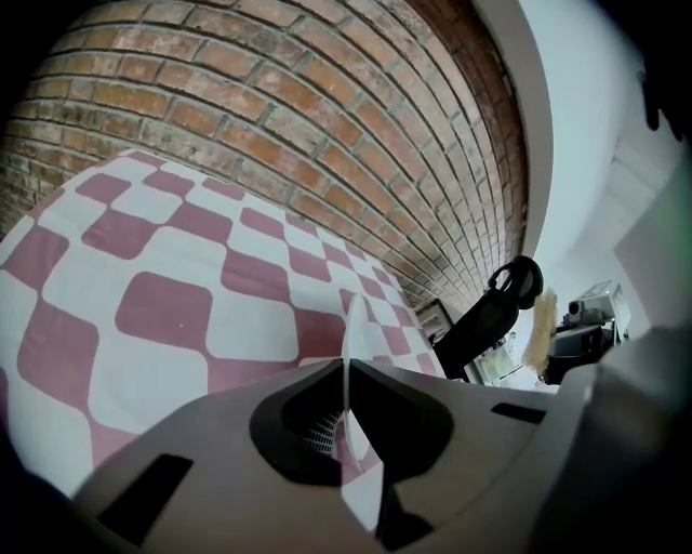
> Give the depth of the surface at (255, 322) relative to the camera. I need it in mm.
156 mm.
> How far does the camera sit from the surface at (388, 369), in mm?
87 mm.
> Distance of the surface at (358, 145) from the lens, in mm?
287 mm.
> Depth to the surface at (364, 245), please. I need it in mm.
501 mm.
